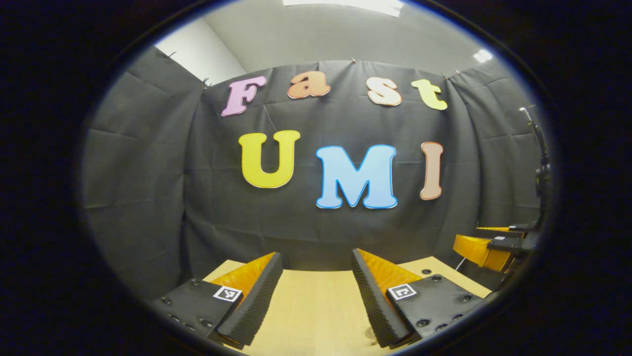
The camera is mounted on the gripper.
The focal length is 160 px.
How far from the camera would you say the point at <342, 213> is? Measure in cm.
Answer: ~76.6 centimetres
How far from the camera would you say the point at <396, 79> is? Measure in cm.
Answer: ~81.4 centimetres
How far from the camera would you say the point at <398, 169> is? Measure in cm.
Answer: ~76.9 centimetres
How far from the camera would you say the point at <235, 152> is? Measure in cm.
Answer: ~84.5 centimetres
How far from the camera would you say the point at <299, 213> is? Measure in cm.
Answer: ~78.7 centimetres
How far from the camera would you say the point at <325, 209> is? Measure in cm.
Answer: ~77.8 centimetres
